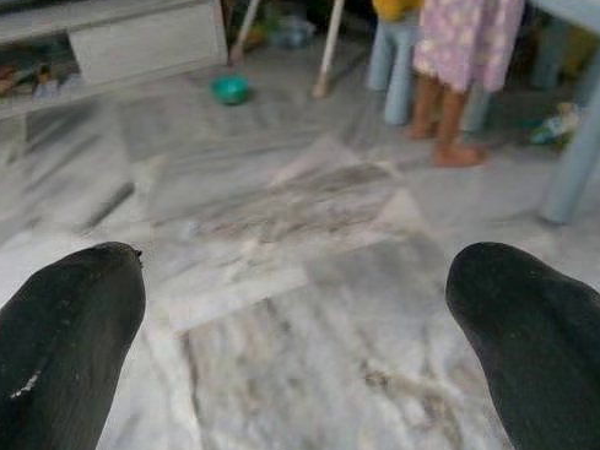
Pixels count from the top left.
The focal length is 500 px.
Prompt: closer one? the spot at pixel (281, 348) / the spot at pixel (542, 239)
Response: spot at pixel (281, 348)

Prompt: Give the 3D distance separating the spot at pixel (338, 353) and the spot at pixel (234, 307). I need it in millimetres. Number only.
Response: 242

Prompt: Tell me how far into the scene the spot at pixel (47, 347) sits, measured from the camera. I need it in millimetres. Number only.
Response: 61

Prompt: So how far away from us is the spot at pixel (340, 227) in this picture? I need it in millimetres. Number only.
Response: 1238

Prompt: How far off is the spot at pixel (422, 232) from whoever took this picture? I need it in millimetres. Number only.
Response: 1221

